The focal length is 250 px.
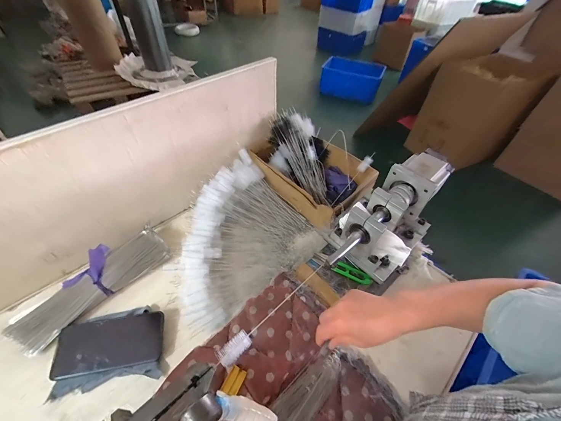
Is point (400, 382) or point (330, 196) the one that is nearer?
point (400, 382)

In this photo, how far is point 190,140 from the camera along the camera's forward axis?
53.8cm

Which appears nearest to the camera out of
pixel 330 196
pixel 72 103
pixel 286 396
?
pixel 286 396

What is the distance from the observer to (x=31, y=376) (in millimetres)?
403

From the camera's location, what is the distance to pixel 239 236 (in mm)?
560

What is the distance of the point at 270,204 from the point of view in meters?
0.604

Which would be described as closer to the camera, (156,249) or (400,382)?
(400,382)

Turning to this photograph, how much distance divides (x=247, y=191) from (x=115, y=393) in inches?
16.73

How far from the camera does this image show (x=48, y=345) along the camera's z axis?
41.5cm

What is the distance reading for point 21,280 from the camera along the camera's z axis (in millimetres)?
462

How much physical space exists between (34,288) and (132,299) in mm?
178

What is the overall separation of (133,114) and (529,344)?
0.621 m

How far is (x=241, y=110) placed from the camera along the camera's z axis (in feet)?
1.953

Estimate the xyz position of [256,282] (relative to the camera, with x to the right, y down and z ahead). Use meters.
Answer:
(-0.048, 0.142, 0.499)

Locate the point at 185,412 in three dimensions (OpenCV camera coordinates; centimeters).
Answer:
(-9.5, 20.1, 25.3)

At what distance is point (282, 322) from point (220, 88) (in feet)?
1.526

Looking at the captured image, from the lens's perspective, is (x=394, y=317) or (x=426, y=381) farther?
(x=426, y=381)

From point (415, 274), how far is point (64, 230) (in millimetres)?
689

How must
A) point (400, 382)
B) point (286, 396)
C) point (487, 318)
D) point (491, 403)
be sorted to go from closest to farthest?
point (491, 403) < point (487, 318) < point (286, 396) < point (400, 382)

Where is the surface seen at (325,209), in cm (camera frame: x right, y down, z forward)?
(9.5, -0.1, 53.7)

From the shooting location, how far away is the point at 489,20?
4.338 ft

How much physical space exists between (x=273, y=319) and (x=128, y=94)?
2.694 metres

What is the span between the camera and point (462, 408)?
24.2 cm
